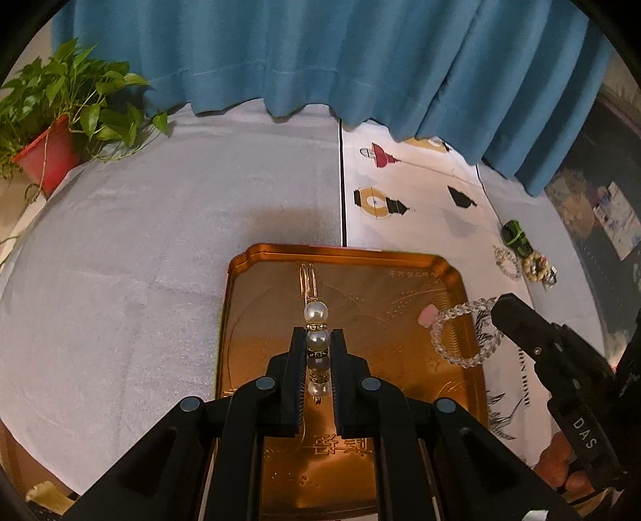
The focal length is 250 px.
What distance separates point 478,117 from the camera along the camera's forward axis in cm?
36.1

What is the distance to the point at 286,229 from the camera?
0.276 metres

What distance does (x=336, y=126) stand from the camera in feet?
1.412

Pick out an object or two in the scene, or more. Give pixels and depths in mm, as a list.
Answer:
- pearl brooch pin [317, 315]: 114 mm
- orange metal tray [257, 305]: 223 mm

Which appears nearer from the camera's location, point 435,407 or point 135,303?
point 435,407

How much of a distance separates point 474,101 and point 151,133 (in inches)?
26.48

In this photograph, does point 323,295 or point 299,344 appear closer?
point 299,344

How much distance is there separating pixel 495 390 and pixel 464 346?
72 millimetres

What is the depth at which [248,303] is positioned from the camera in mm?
223

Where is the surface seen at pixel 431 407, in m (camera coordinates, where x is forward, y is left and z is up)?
(0.064, -0.036, -0.044)

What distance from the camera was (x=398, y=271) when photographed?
266 millimetres

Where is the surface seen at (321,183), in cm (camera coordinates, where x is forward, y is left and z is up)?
(32.7, -0.3, 12.2)

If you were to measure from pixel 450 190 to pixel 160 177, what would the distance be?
483 mm

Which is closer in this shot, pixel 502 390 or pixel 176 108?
pixel 502 390

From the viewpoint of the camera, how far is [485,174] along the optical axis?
1.455 feet

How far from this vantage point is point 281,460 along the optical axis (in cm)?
15.4

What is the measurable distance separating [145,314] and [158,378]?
6.6 centimetres

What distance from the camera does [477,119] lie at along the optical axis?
365 millimetres
